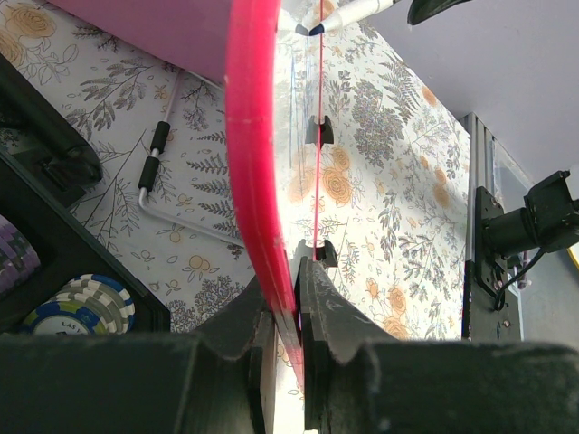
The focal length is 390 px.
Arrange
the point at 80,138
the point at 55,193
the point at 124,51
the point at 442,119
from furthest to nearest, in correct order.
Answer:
the point at 442,119
the point at 124,51
the point at 80,138
the point at 55,193

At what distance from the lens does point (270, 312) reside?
9.3 cm

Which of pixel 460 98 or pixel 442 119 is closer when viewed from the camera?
pixel 442 119

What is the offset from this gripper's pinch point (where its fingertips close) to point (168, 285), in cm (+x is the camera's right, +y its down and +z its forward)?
(-8.6, 2.7, 12.4)

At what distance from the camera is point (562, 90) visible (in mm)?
707

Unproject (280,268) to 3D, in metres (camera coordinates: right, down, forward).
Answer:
(-0.002, 0.011, 0.081)

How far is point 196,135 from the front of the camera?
33.6 centimetres

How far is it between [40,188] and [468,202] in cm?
58.7

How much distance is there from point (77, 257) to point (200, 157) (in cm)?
15.4

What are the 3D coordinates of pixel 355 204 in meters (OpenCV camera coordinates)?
(0.075, -0.014, 0.436)

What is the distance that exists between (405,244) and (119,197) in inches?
12.80

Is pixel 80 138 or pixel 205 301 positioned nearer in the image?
pixel 80 138

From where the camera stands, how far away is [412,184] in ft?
1.732

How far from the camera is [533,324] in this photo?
1.919 ft

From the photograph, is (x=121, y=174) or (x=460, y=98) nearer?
(x=121, y=174)

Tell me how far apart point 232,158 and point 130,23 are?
0.996 feet

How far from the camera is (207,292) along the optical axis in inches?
11.34

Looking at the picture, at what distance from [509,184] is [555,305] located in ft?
0.790

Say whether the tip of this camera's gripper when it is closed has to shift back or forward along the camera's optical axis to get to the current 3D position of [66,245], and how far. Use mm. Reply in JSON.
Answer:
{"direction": "forward", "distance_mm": 47}

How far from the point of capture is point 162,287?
0.883 feet

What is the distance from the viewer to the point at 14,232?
173 millimetres

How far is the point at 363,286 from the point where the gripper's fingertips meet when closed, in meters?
0.259

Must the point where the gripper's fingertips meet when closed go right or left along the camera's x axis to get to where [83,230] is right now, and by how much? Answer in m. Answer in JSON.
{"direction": "left", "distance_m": 0.108}

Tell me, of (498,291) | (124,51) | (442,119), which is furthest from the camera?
(442,119)

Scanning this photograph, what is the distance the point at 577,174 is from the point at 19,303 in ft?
1.897

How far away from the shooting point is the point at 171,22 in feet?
0.999

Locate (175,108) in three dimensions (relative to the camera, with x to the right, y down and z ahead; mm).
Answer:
(-98, -92, 335)
